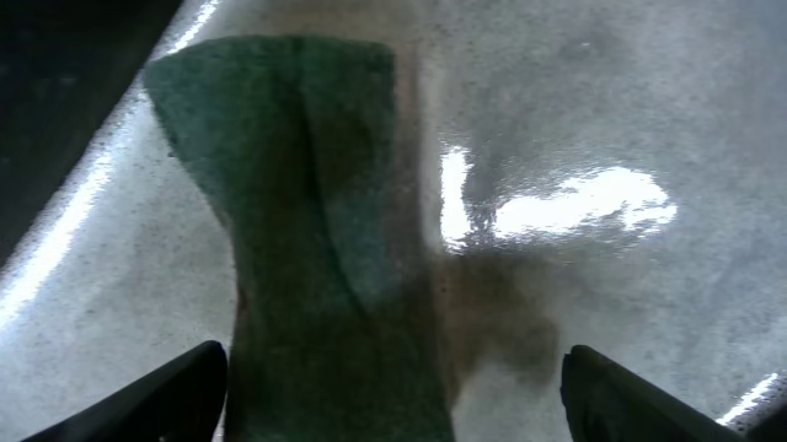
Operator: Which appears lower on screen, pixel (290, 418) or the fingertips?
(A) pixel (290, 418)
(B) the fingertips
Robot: (A) pixel (290, 418)
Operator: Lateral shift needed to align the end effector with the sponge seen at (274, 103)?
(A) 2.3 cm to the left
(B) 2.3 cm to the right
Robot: (A) 2.3 cm to the left
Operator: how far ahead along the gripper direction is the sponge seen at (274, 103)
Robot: 1.2 cm
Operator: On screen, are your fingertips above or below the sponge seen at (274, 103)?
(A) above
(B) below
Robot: (B) below
